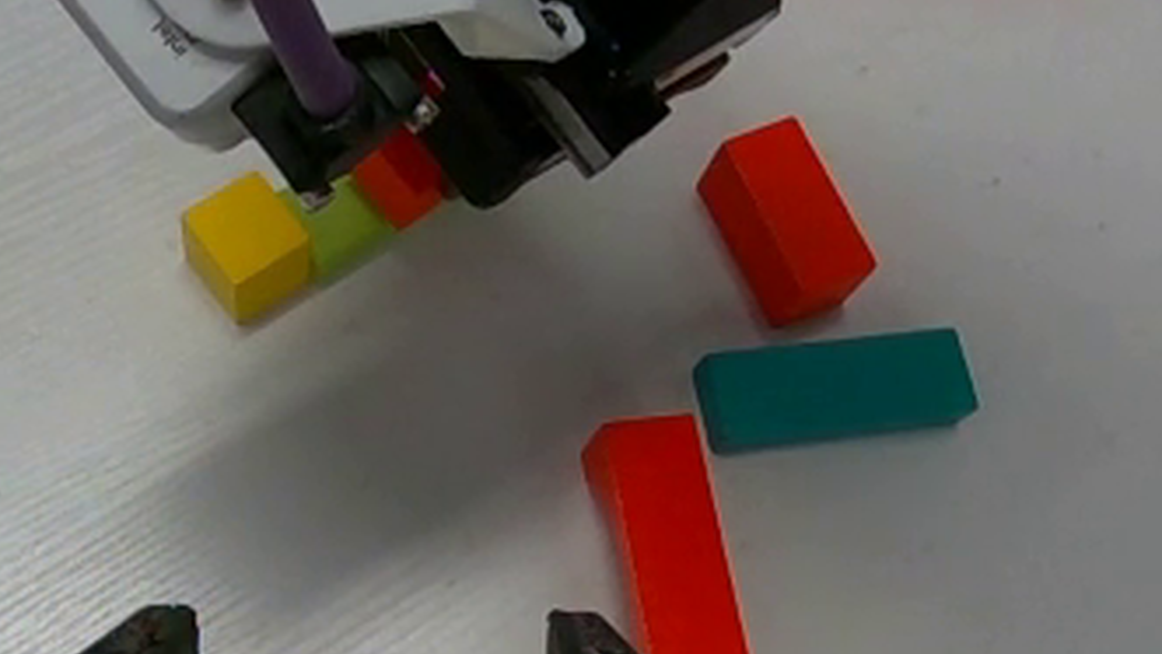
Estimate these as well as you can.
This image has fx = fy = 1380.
Q: Which way in the image would the red block @ x=645, y=463 need to slide to cover the teal bar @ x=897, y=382, left or right?
A: Right
Q: If the red block @ x=645, y=463 were nudged slightly to the right from the camera's view, would the red block @ x=645, y=463 and the small green cube @ x=351, y=229 end up closer together or further apart?
A: Further apart
Q: Suppose this picture is shown in an ordinary, unmirrored preview. Does the teal bar appear on the left or right side of the small green cube @ x=351, y=229?
A: Right
